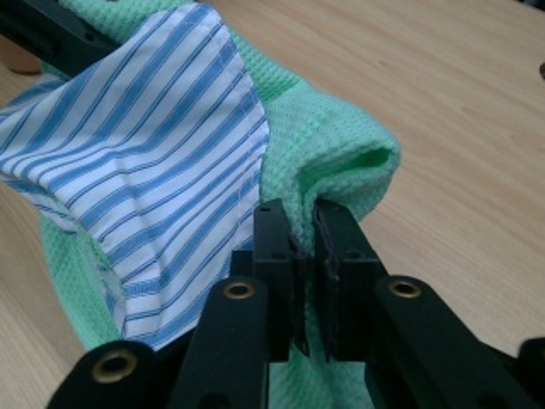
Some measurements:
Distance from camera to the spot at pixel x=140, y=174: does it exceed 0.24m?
No

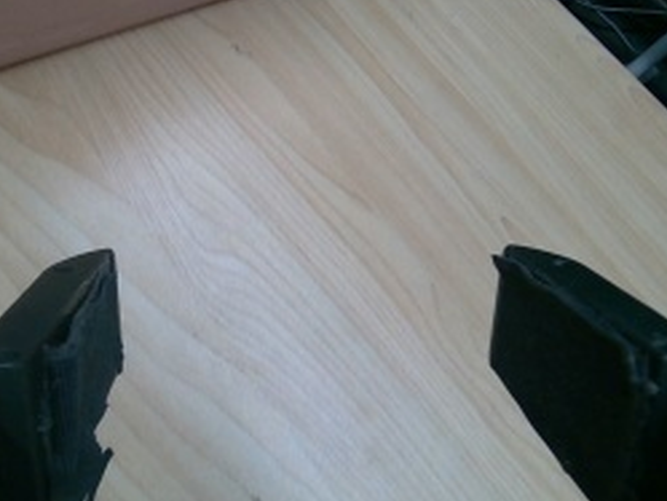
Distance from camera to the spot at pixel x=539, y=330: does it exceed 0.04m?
Yes

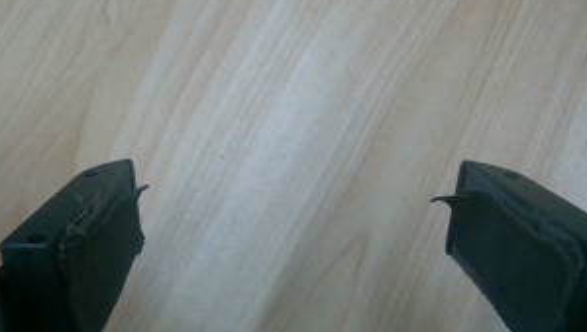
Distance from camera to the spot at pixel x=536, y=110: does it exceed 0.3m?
No

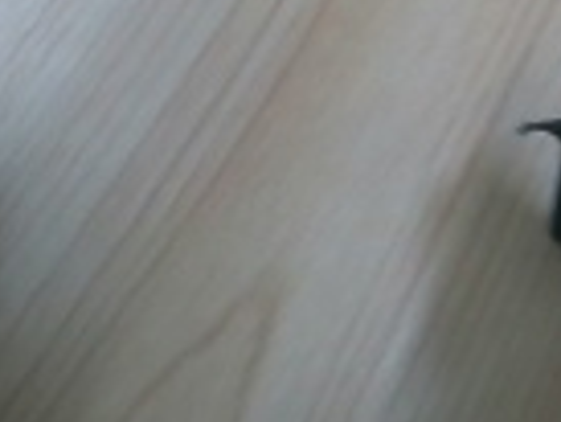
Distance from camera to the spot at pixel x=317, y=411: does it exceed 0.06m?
Yes

